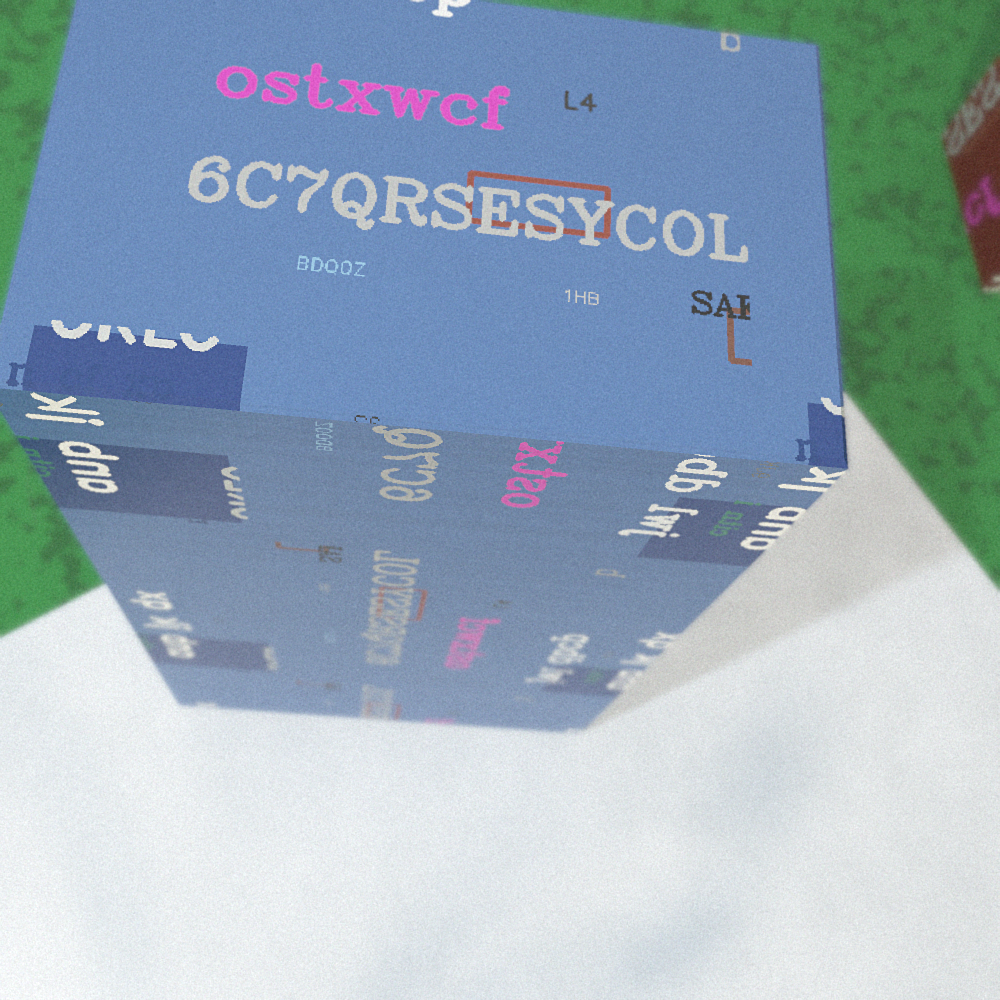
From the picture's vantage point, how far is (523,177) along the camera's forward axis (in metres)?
0.141

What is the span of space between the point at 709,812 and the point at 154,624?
0.141 m

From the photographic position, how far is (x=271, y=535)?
6.38 inches

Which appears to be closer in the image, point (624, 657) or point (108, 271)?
point (108, 271)

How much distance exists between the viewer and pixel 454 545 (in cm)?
16.3

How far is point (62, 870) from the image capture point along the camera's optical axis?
25.7 centimetres

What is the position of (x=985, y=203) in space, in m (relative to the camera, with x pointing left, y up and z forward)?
(-0.140, 0.085, 0.342)

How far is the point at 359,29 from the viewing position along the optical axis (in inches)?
5.75

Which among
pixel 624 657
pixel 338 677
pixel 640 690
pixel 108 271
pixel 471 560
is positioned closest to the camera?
pixel 108 271

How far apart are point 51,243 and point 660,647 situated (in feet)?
0.397

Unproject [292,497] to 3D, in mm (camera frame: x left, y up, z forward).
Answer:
(26, 0, 149)

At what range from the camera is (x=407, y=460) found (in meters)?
0.136

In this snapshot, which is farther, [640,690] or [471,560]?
[640,690]

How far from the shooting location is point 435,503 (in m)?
0.148

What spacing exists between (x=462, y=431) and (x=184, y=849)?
17.1 centimetres

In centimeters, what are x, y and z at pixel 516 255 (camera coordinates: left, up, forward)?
(-0.2, 2.8, 13.7)

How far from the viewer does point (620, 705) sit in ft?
0.939

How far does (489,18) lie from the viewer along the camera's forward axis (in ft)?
0.490

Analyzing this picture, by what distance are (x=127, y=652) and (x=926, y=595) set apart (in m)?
0.200

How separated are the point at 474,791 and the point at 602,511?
143mm

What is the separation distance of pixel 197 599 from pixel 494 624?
49mm

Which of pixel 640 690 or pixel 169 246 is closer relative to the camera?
pixel 169 246

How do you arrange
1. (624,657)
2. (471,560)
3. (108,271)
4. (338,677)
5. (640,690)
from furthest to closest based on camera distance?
1. (640,690)
2. (338,677)
3. (624,657)
4. (471,560)
5. (108,271)
